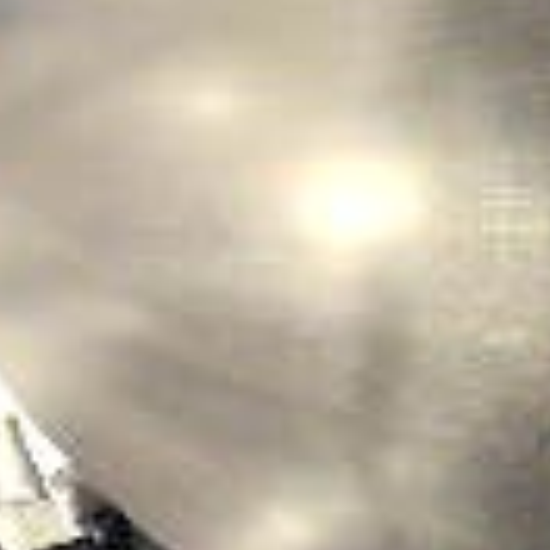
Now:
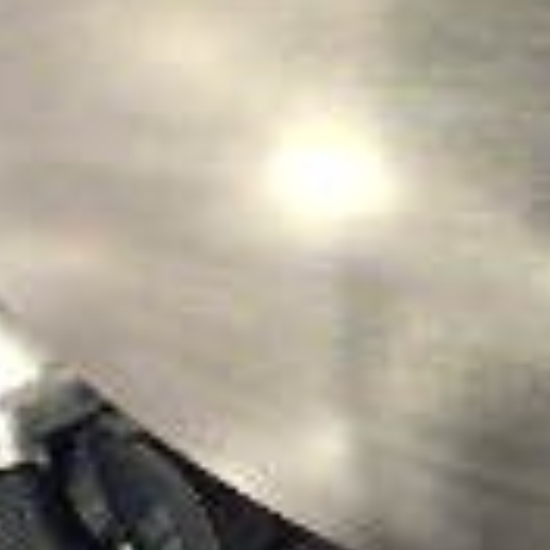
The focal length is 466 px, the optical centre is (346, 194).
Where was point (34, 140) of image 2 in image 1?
[21, 277]
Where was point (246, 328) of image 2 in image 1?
[211, 472]
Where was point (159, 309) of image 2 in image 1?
[143, 444]
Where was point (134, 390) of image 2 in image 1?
[142, 506]
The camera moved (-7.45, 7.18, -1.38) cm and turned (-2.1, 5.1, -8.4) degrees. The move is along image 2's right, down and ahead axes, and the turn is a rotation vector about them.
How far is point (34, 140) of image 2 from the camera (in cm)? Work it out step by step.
Same point in image 1: (21, 277)
Lens distortion: too large to triangulate
Depth by eye ≈ 40.4 cm
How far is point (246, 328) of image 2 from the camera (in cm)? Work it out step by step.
Same point in image 1: (211, 472)
Lens distortion: too large to triangulate
Depth by eye ≈ 28.1 cm
